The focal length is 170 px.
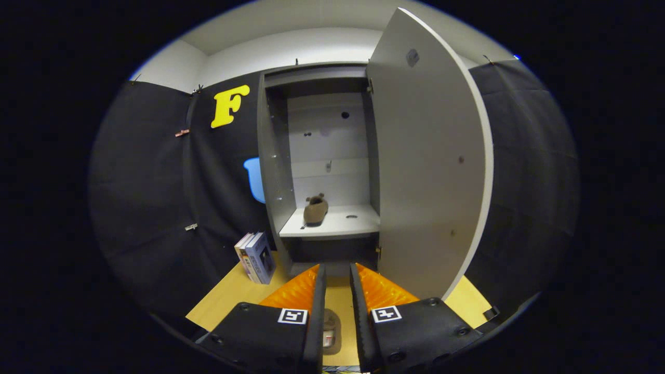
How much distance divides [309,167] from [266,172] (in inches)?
11.25

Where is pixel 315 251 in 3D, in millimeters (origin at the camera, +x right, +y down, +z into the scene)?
(-91, 287, 702)

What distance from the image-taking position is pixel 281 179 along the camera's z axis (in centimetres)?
55.8

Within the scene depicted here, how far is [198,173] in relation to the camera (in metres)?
0.746

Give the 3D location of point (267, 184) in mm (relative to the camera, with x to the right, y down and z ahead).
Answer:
(-194, -32, 454)

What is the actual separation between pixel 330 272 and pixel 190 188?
91.9 cm

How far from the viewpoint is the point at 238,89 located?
2.248 ft

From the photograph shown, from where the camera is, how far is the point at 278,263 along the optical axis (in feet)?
2.516

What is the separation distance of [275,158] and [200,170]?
62.9 cm

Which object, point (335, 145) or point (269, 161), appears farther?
point (335, 145)

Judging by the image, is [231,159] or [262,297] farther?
[231,159]

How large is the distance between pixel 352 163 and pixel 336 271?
1.631ft

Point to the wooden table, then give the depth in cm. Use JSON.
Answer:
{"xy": [228, 298], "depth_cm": 46.3}

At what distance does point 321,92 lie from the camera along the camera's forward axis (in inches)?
23.38

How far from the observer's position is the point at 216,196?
0.775 meters

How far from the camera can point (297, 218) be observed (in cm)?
61.4

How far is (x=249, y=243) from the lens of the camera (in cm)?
55.7

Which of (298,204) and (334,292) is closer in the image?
(334,292)
